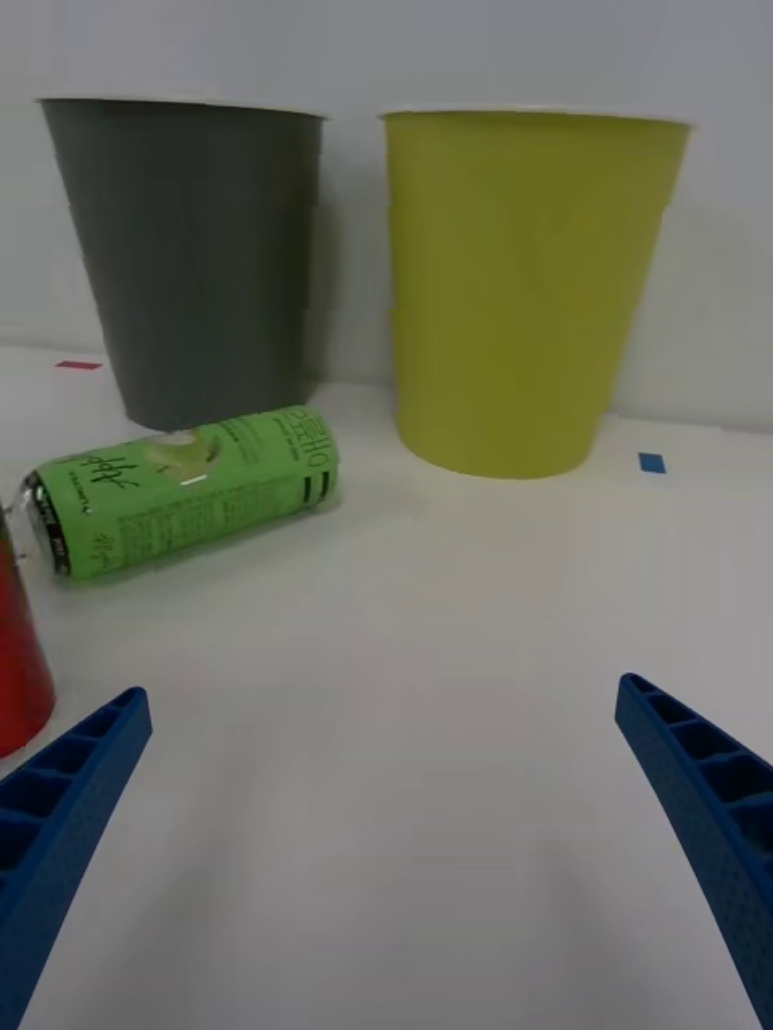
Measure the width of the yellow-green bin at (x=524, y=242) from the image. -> 16.7 centimetres.
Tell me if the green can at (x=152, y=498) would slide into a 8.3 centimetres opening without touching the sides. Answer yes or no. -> Yes.
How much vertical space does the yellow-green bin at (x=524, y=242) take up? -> 22.3 centimetres.
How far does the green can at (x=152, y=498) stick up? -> 6.4 centimetres.
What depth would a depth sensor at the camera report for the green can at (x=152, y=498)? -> 31.9 centimetres.
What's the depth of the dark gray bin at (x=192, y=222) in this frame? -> 42.1 centimetres.
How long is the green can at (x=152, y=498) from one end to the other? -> 16.7 centimetres.
